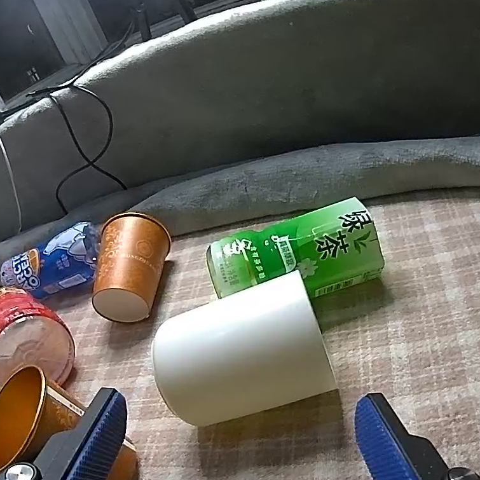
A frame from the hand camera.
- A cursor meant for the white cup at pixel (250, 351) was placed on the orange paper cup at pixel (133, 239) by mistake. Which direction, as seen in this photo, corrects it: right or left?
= right
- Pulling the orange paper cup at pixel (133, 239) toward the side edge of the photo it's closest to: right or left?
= left
